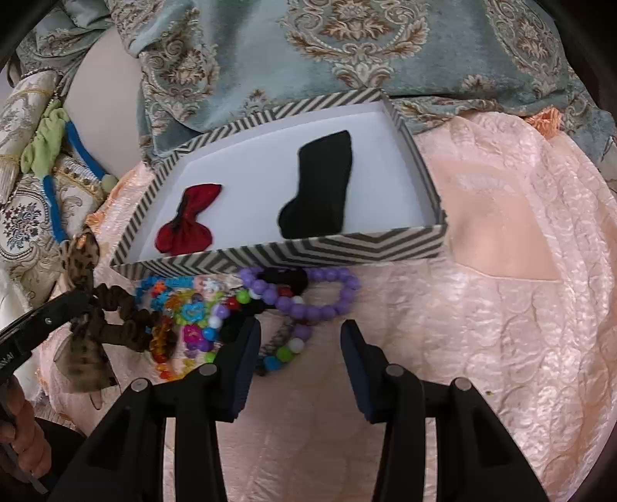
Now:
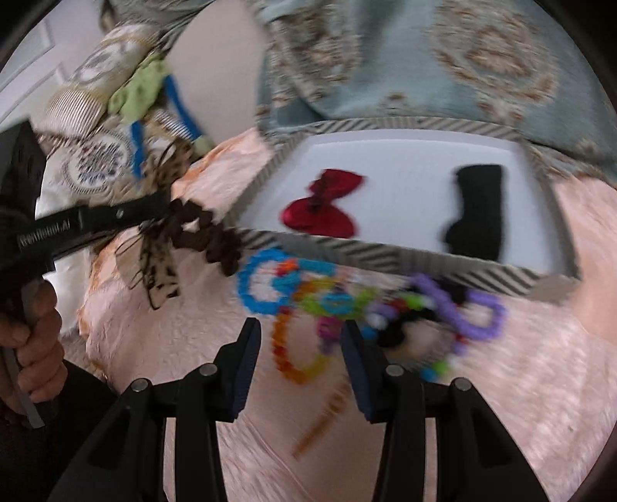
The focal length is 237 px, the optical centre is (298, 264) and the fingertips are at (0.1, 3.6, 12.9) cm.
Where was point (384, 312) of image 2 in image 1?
[220, 312]
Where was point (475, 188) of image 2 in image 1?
[311, 163]
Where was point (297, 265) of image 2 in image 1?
[165, 285]
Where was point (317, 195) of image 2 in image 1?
[181, 215]
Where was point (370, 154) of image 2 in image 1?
[235, 159]
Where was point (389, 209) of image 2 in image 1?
[239, 210]
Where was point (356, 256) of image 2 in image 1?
[200, 266]
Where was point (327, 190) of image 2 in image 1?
[188, 209]
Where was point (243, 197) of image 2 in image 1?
[126, 234]
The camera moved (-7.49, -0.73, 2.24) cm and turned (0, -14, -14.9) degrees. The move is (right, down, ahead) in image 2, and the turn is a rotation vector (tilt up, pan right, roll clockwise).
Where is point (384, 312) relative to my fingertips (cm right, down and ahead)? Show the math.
In image 1: (220, 312)
Lens distortion: too large to triangulate
Estimated depth ≈ 13.7 cm
Right of the camera ≈ 5.3 cm
Down from the camera ≈ 3.0 cm
Offset = (right, down, depth) − fingertips = (5.3, 3.0, 13.7) − (0.1, 3.6, 12.9) = (5.2, -0.6, 0.8) cm
Would closing now pinch that exact spot? no
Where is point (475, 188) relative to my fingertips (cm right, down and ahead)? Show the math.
In image 1: (311, 163)
Lens distortion: too large to triangulate
Estimated depth ≈ 15.1 cm
Right of the camera ≈ 15.1 cm
Down from the camera ≈ -6.4 cm
Offset = (right, down, depth) − fingertips = (15.1, -6.4, 15.1) − (0.1, 3.6, 12.9) = (15.0, -10.0, 2.2) cm
Would closing now pinch that exact spot? no
